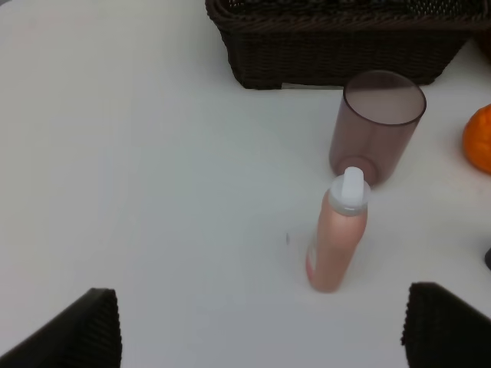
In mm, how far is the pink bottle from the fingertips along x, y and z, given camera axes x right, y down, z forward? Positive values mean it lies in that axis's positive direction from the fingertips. [62, -3, 205]
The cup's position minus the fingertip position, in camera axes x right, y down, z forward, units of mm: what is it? [112, -99, 283]
